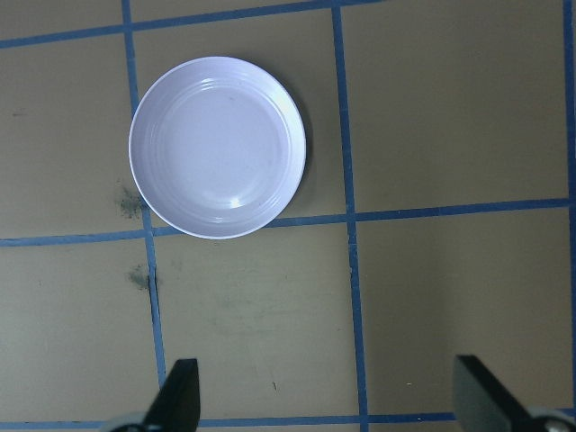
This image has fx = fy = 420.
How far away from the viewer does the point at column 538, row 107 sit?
44.7cm.
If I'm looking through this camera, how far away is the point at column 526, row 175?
45.4cm.
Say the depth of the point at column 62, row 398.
52.4cm.
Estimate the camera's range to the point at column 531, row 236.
45.8cm.
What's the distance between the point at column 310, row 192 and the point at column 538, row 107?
26.2cm.
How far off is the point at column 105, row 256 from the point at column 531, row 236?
49.3cm.
